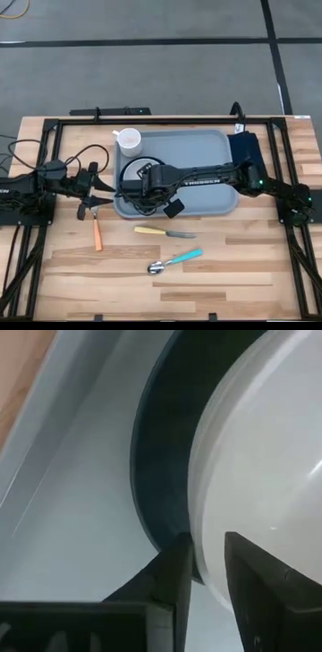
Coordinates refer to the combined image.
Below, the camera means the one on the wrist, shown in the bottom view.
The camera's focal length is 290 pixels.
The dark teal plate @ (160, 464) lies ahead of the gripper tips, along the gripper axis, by 0.032 m.
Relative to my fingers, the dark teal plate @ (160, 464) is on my left.
